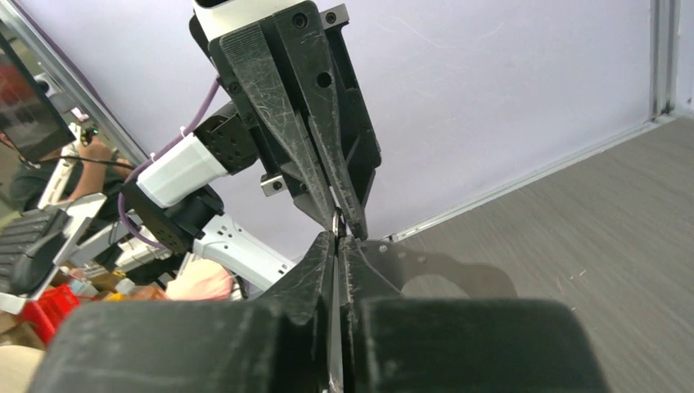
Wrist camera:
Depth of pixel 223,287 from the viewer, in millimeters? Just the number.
888
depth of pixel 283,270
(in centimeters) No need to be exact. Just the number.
51
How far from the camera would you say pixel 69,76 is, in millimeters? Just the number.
598
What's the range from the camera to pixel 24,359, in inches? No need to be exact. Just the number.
55
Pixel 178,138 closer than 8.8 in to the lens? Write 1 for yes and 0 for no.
0
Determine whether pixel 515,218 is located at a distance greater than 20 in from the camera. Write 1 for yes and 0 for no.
1
